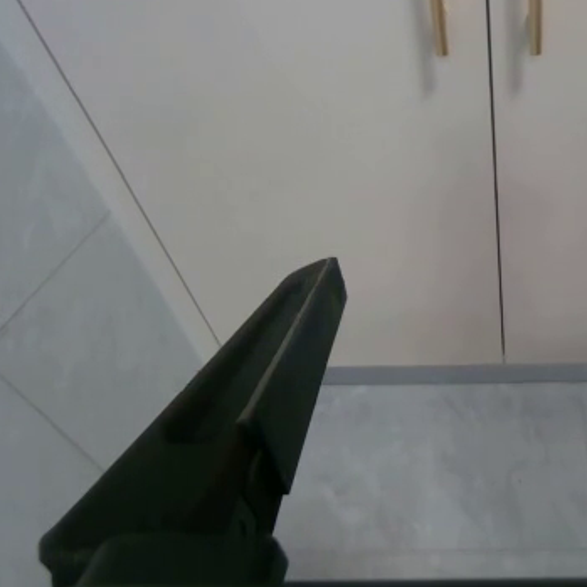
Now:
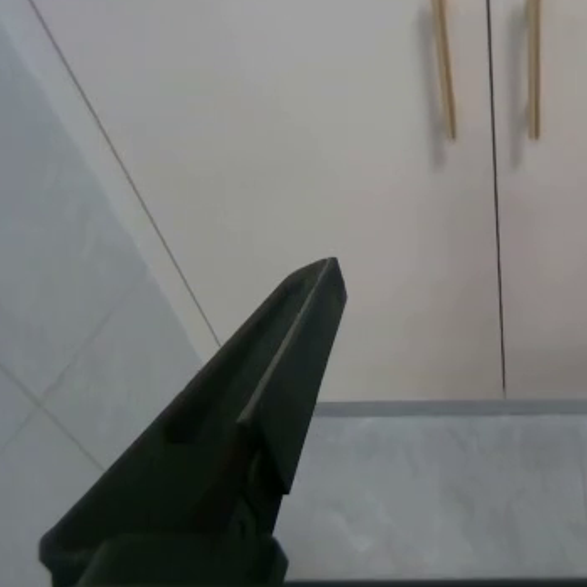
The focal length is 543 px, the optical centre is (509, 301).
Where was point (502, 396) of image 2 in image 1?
[501, 360]
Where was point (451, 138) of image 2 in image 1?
[442, 57]
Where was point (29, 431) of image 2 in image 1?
out of view
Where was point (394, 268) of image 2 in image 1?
[383, 214]
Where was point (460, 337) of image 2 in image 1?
[455, 294]
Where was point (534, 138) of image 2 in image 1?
[535, 55]
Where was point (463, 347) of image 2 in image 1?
[459, 305]
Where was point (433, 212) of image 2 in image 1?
[424, 149]
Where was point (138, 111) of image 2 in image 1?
[95, 29]
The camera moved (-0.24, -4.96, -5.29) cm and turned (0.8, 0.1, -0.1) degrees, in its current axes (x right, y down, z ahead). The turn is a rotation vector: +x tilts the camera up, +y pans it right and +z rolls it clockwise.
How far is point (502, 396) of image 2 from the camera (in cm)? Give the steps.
In image 1: (501, 360)
Lens distortion: small
Corrected for the turn = (501, 360) rotated by (-0.8, -0.1, 0.1) degrees = (500, 368)
Parallax in y = 368 - 396 = -28 px
Pixels from centre = 368 - 301 = 67 px
Depth = (focal length × move down - pixels from centre × move ahead) / parallax = (543 × (-4.96) - 67 × (-5.29)) / (-28) = (-2693.28 - (-354.43)) / (-28) = -2338.85 / (-28) = 83.5 cm
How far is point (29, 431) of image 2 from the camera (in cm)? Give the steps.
In image 1: out of view, so can't triangulate
Depth by eye ≈ 50.1 cm
